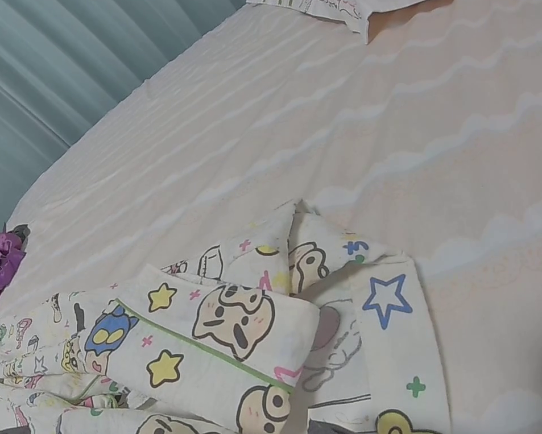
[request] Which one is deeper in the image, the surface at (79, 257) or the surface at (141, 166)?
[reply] Between the surface at (141, 166) and the surface at (79, 257), the more distant from the lens is the surface at (141, 166).
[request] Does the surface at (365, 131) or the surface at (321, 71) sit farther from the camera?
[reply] Of the surface at (365, 131) and the surface at (321, 71), the one farther from the camera is the surface at (321, 71).
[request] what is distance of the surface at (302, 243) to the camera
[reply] The range from the camera to the surface at (302, 243) is 17.6 cm.
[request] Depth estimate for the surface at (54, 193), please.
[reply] The surface at (54, 193) has a depth from the camera of 76.1 cm.
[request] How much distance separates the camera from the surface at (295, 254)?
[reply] The distance between the lens and the surface at (295, 254) is 17.4 cm.
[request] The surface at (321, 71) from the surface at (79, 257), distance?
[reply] As the crow flies, the surface at (321, 71) to the surface at (79, 257) is 39.6 cm.
